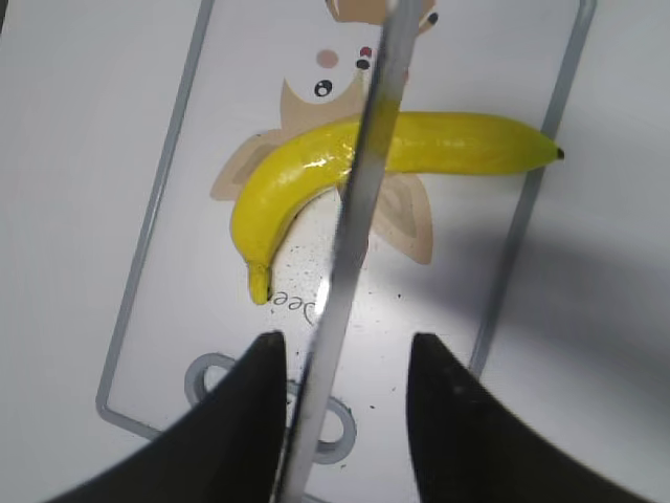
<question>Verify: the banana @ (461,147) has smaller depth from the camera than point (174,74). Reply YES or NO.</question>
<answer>YES</answer>
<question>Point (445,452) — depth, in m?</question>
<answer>Roughly 0.087m</answer>
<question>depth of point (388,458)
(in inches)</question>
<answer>Roughly 12.0in</answer>
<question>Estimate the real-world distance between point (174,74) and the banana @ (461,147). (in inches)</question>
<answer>Roughly 7.5in</answer>
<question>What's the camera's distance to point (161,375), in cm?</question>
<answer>Roughly 33.5cm</answer>
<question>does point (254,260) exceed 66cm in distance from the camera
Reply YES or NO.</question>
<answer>NO</answer>
